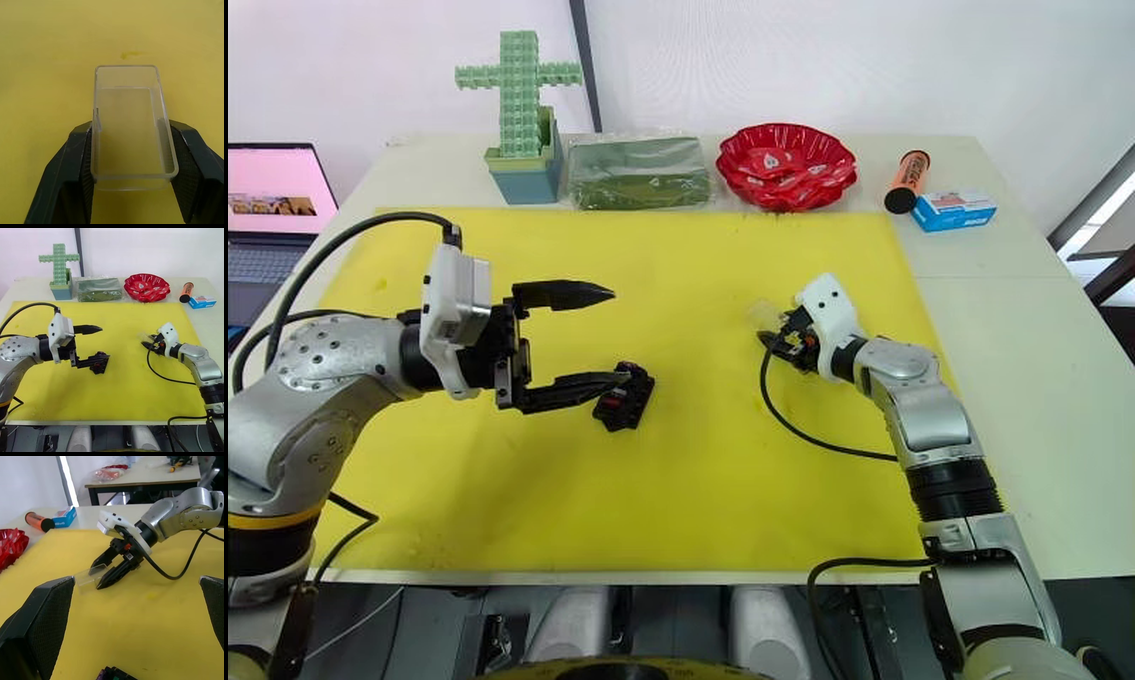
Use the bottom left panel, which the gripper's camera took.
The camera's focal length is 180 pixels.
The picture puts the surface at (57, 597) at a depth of 3.1 inches.
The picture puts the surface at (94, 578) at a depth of 13.6 inches.
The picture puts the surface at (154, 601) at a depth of 11.5 inches.
